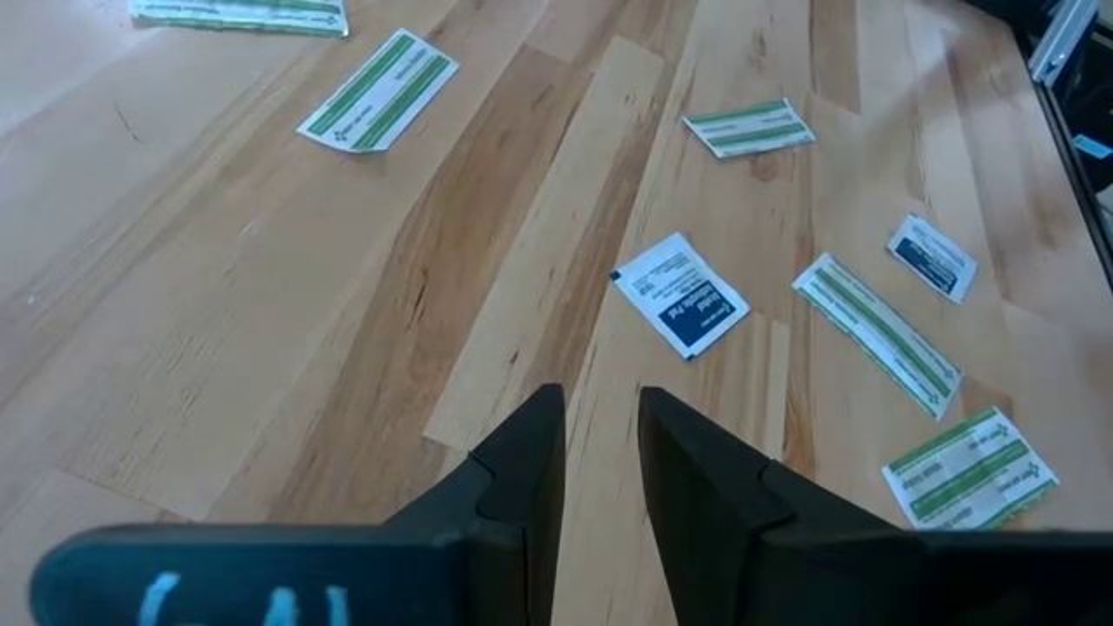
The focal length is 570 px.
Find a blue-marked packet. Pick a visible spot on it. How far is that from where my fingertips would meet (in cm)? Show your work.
Where the fingertips would meet: at (612, 416), depth ≈ 11.0 cm
Blue-marked packet: at (689, 305), depth ≈ 25.0 cm
Ahead = object depth - fingertip depth = 25.0 - 11.0 = 14.0 cm
Right of the fingertips ≈ 4.7 cm
Down from the fingertips ≈ -2.5 cm
Distance = sqrt(ahead^2 + right^2 + down^2) = sqrt(14.0^2 + 4.7^2 + (-2.5)^2) = 15.0 cm
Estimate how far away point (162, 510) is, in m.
0.154
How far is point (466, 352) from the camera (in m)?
0.207
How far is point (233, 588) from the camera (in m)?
0.035
